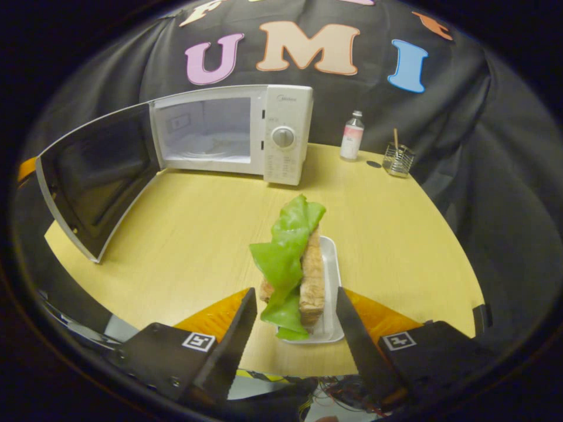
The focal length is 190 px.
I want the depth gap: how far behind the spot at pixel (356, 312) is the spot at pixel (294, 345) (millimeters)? It's 74 millimetres deeper.
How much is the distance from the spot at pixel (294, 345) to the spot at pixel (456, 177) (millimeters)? Approximately 978 millimetres.
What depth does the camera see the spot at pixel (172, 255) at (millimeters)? It's roughly 272 millimetres from the lens.
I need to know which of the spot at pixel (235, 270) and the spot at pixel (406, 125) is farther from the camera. The spot at pixel (406, 125) is the more distant one.
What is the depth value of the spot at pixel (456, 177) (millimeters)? The camera is 585 millimetres from the spot at pixel (456, 177).
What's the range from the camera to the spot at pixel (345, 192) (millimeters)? The depth is 435 millimetres.
